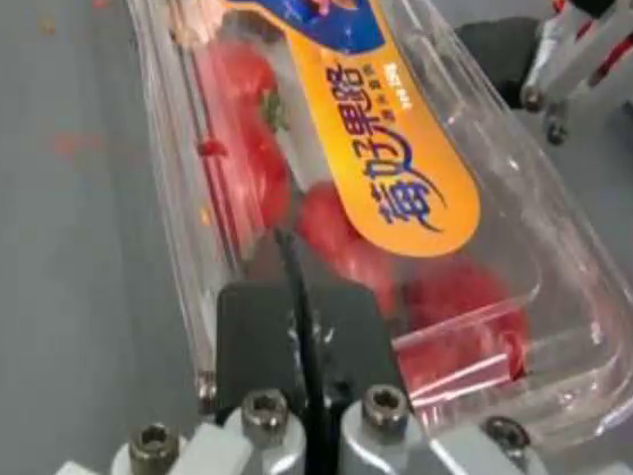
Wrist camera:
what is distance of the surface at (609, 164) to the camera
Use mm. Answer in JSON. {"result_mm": 288}
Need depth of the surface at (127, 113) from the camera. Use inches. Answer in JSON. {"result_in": 6.7}
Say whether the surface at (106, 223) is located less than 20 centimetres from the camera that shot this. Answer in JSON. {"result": true}
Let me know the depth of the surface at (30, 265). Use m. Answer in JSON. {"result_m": 0.127}
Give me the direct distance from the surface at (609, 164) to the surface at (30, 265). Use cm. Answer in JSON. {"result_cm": 26.6}
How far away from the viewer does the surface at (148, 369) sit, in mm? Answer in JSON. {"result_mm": 127}
